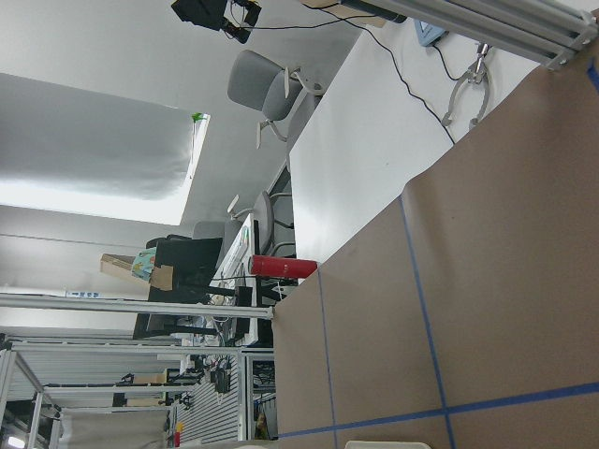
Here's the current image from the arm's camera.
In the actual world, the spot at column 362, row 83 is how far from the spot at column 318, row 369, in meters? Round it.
Around 0.83 m, point to point.
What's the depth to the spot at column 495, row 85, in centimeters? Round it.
About 80 cm.
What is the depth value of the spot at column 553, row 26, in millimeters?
Depth: 493 mm.
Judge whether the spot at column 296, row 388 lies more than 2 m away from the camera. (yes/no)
No
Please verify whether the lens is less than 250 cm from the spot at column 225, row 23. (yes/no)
Yes
